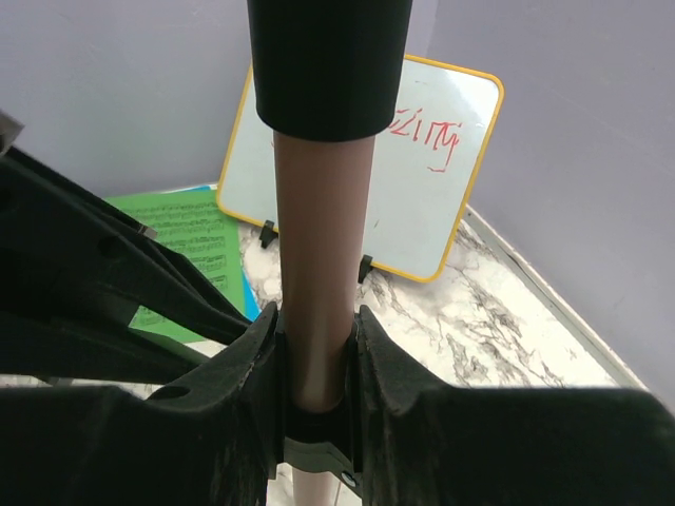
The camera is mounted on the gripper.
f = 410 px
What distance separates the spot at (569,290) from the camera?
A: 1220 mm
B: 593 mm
B
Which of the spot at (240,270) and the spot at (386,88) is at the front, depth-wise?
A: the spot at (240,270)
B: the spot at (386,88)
B
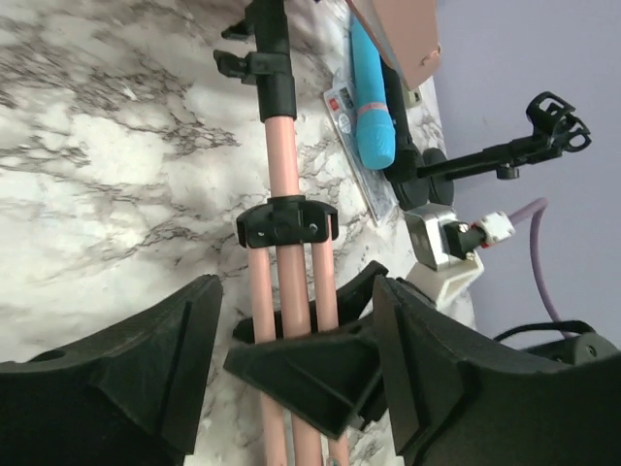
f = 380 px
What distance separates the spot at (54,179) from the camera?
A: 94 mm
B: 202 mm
B
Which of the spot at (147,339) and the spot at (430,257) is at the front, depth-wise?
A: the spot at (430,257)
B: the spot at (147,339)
B
